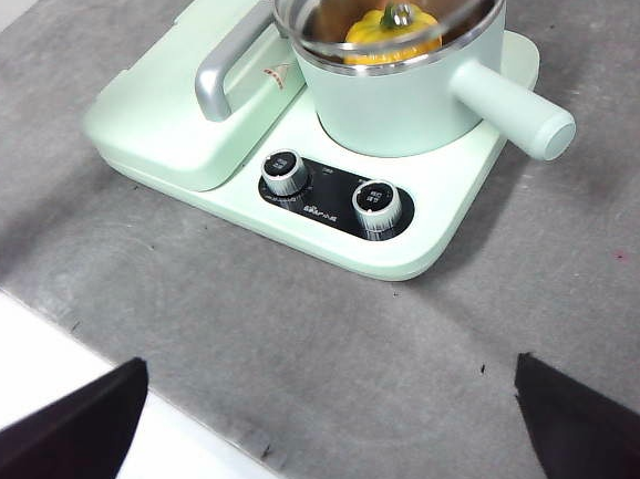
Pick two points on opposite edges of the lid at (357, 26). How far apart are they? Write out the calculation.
Actual span ≈ 13.3 cm
Edges: (282, 26), (472, 26)
Span in the image = 472 − 282 = 190 px
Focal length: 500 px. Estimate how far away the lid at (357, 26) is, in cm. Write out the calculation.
Depth = focal length × actual span ÷ span in the image = 500 × 13.3 ÷ 190 = 35.0 cm
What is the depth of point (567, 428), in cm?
9.9
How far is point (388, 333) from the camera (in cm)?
37.2
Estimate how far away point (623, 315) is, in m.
0.338
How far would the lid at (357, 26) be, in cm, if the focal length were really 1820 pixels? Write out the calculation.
Depth = focal length × actual span ÷ span in the image = 1820 × 13.3 ÷ 190 = 127.4 cm
